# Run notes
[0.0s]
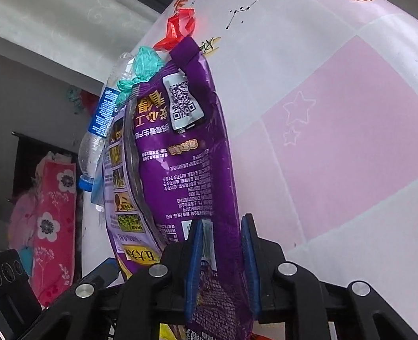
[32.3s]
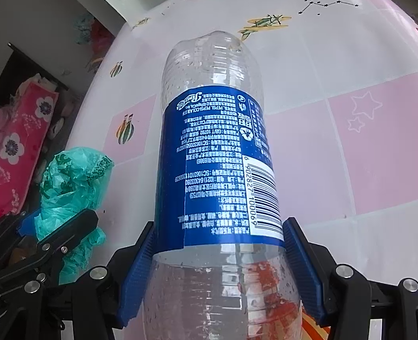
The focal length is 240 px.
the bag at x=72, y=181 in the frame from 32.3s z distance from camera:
6.6 in
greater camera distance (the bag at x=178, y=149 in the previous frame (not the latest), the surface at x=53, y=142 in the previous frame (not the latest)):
the surface at x=53, y=142 in the previous frame (not the latest)
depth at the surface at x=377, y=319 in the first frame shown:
2.0 in
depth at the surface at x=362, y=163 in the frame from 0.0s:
4.3 in
